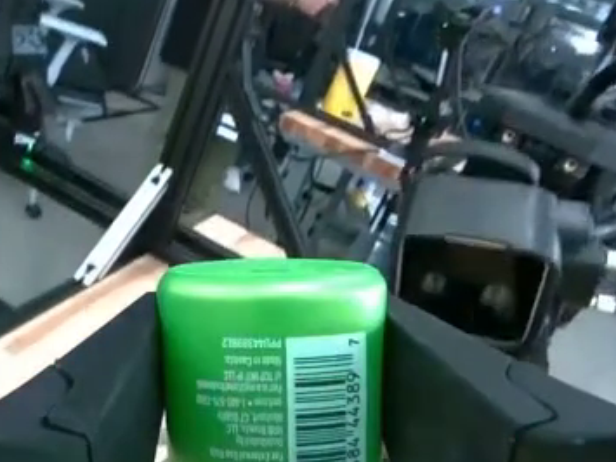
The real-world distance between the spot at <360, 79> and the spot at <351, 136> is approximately 22.9 cm.
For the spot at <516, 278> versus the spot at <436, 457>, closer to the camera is the spot at <436, 457>.
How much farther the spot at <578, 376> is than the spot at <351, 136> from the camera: 121.5 cm.
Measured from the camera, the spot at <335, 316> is 8.5 cm away.
